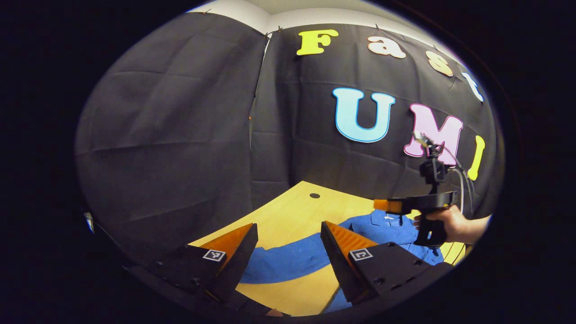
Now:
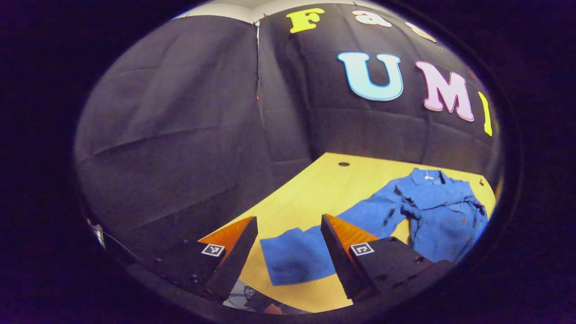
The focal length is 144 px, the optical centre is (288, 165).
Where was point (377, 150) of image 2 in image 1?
[348, 184]
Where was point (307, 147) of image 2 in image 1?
[286, 173]
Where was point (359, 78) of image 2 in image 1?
[347, 116]
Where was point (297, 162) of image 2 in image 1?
[275, 184]
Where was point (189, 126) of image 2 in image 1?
[183, 140]
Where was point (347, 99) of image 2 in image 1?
[330, 136]
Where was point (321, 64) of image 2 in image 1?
[316, 97]
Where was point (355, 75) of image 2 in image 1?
[343, 113]
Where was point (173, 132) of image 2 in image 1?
[168, 143]
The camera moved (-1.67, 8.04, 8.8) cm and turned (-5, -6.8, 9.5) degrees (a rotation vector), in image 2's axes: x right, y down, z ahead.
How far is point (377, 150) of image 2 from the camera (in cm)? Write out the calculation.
Match in image 1: (348, 184)
Lens distortion: too large to triangulate
Depth ≈ 61.6 cm
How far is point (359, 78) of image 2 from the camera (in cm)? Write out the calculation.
Match in image 1: (347, 116)
Lens distortion: too large to triangulate
Depth ≈ 49.3 cm
